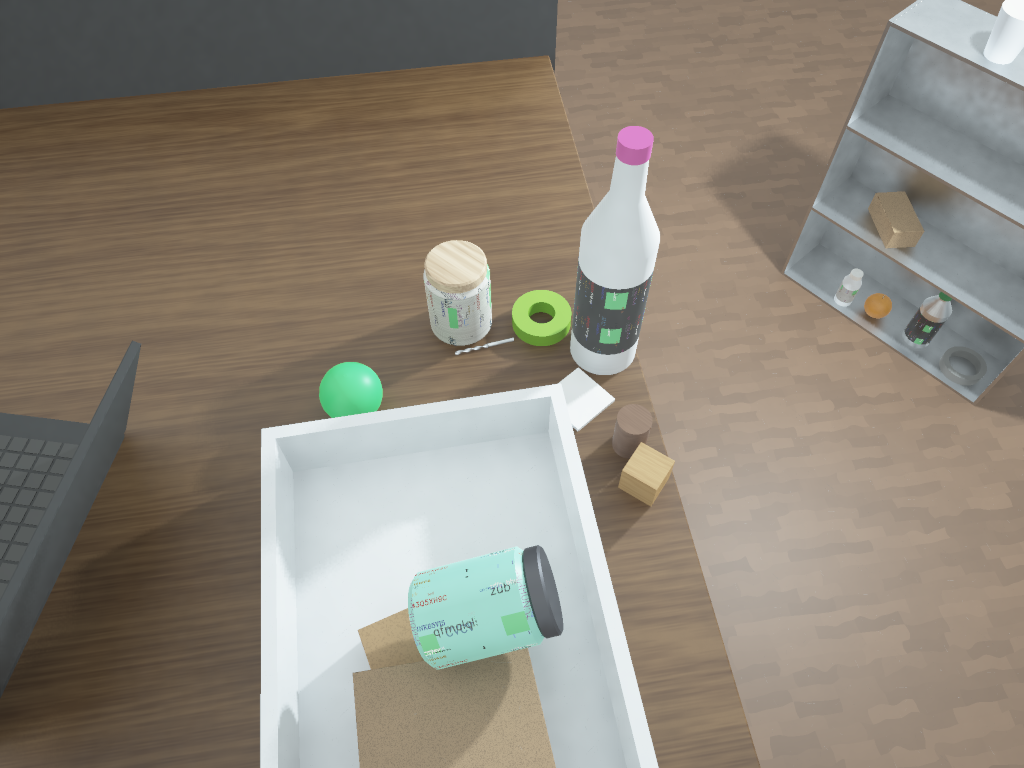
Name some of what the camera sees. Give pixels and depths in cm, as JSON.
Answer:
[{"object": "jar", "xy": [458, 292], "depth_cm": 82.2}]

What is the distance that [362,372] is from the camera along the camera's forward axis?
2.654ft

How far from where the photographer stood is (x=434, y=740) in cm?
61.1

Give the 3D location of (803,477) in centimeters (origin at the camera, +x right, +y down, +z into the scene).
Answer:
(67.2, 21.6, 178.2)

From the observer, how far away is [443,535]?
771 millimetres

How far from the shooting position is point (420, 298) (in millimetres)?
943

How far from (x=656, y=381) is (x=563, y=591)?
1248mm

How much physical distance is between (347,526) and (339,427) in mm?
103

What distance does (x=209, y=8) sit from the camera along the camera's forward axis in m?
1.072

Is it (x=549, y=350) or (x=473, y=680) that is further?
(x=549, y=350)

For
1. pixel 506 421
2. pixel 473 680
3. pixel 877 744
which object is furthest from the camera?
pixel 877 744

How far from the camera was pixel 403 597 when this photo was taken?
737 mm

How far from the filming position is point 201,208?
1.031 m

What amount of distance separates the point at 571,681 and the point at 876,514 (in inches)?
50.67

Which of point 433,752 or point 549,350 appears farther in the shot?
point 549,350

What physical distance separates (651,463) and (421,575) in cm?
26.6

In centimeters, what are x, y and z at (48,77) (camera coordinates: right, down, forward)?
(-67.1, -44.4, 111.9)

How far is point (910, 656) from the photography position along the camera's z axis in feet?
5.122
